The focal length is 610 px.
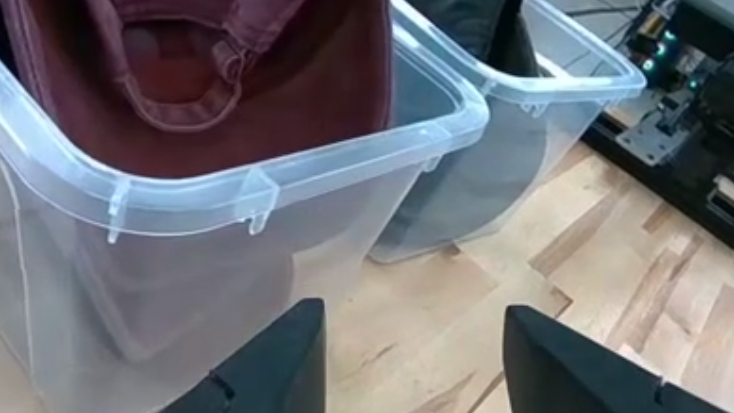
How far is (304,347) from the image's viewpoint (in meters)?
0.08

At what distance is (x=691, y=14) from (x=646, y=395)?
1.02 m

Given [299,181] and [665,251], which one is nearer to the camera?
[299,181]

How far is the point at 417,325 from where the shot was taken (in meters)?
0.36

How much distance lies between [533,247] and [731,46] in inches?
25.06

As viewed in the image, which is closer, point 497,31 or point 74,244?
point 74,244

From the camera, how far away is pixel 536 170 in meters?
0.42

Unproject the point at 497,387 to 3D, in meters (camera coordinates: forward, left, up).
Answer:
(0.346, -0.074, -0.104)

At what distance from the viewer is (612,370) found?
79 millimetres

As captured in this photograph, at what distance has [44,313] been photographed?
188mm

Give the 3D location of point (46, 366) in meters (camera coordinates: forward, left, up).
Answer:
(0.212, 0.113, -0.056)

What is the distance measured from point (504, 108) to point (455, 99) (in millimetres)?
53

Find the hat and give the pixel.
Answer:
(231, 10)

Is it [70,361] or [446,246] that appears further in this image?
[446,246]

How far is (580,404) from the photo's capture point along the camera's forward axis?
0.08m

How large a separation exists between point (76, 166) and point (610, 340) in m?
0.39

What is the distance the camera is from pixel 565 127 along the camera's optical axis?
385 mm

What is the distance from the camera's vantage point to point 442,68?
0.29 metres
